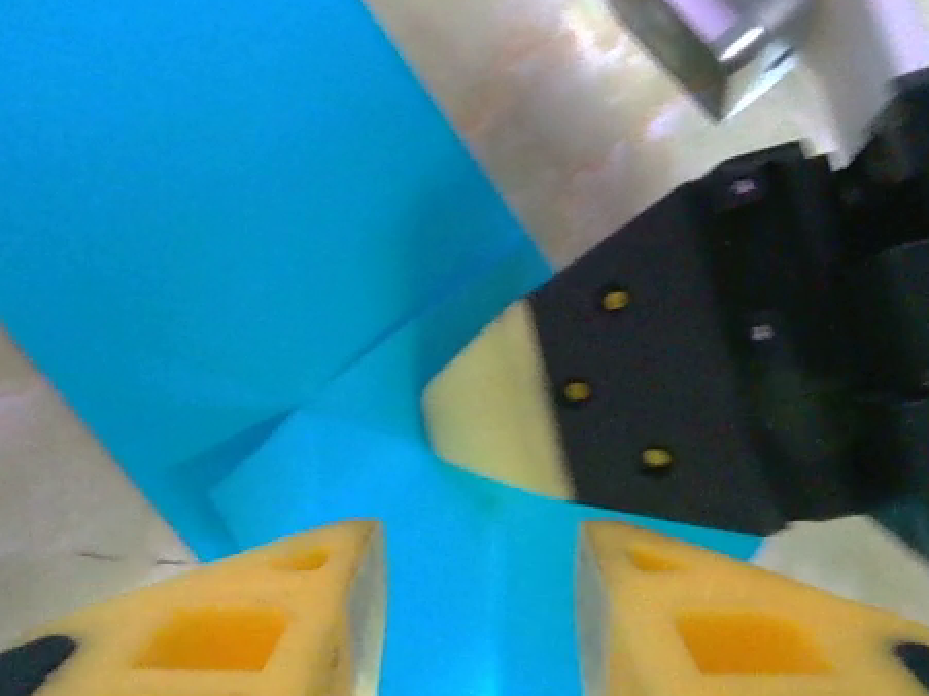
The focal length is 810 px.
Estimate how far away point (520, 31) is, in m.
0.207
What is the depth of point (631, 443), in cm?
13.6
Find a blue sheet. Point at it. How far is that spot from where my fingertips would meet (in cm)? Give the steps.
Where the fingertips would meet: pixel (479, 509), depth ≈ 9.5 cm
Blue sheet: pixel (128, 93), depth ≈ 15.5 cm
Ahead = object depth - fingertip depth = 15.5 - 9.5 = 6.0 cm
Right of the fingertips ≈ -6.7 cm
Down from the fingertips ≈ -6.1 cm
Total distance = √(ahead² + right² + down²) = √(6.0² + (-6.7)² + (-6.1)²) = 10.9 cm
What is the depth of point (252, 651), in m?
0.073
